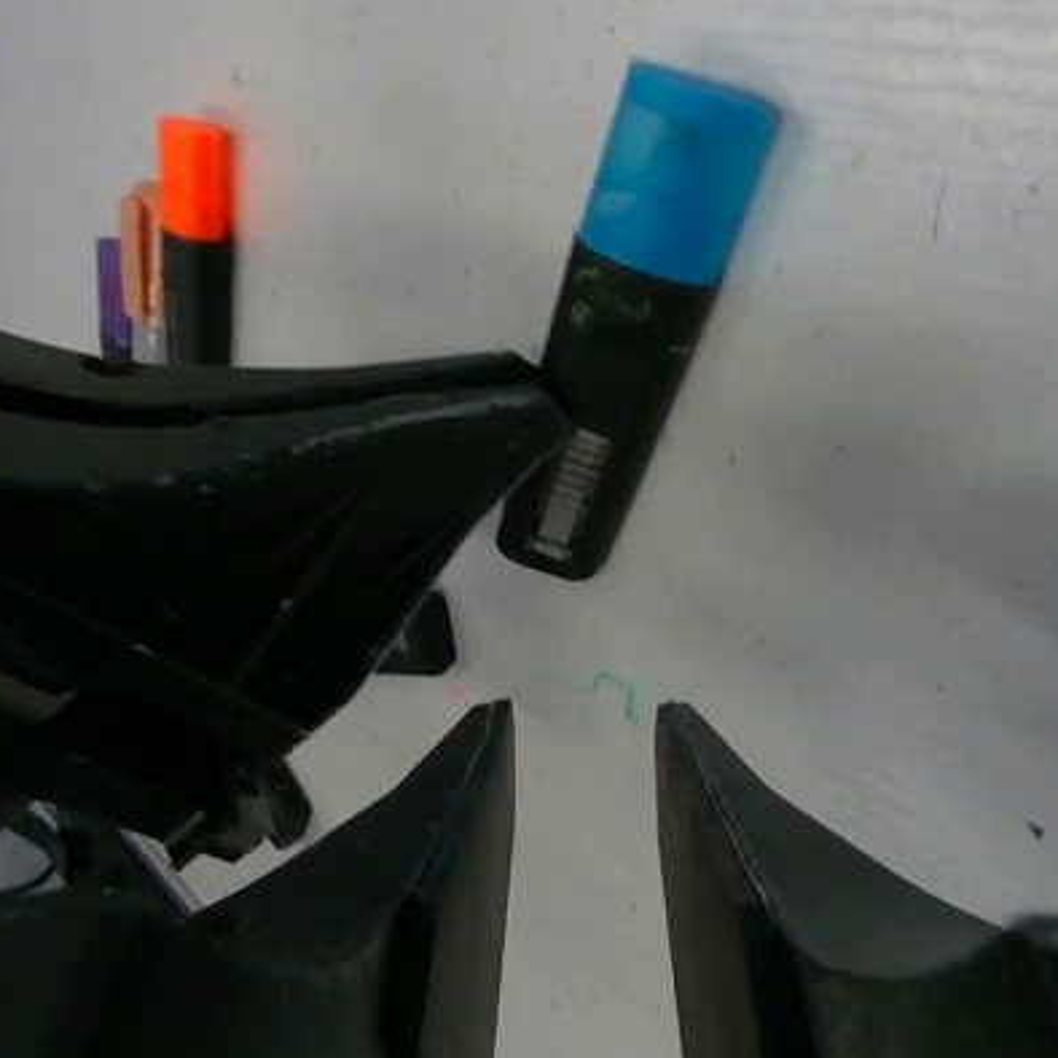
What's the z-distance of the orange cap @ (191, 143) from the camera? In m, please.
The orange cap @ (191, 143) sits about 0.310 m away.

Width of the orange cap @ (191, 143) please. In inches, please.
Best guess: 0.8 in.

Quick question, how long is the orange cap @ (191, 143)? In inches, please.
It comes to about 1.3 in.

